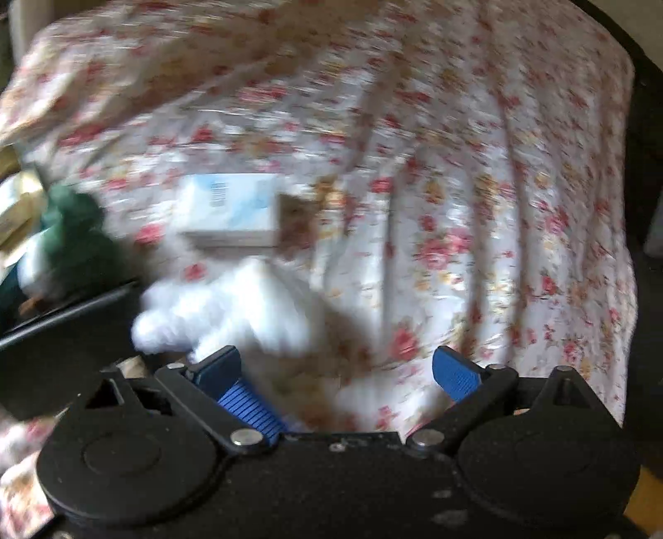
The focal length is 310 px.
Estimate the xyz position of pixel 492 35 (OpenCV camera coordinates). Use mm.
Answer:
(309, -484, 430)

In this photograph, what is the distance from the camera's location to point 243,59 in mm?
295

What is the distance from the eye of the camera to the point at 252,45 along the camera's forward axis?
11.60 inches

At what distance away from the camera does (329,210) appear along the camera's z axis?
240 mm

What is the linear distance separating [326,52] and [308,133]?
0.638ft

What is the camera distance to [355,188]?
0.834 ft

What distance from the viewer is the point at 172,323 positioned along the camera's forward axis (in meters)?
0.150

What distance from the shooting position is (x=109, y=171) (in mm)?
216

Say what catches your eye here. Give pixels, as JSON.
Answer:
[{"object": "white fluffy toy", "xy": [232, 307]}]

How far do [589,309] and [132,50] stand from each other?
0.586m

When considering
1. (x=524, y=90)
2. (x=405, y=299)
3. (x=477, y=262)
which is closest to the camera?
(x=405, y=299)

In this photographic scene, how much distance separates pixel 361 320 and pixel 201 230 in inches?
4.99

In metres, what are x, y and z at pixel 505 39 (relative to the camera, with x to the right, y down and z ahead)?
(0.337, -0.476, 0.426)

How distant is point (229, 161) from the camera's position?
242 millimetres

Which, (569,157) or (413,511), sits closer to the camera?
(413,511)

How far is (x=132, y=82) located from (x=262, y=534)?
0.364 m

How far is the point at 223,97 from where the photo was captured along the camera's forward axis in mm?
273

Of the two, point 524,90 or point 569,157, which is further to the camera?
point 524,90
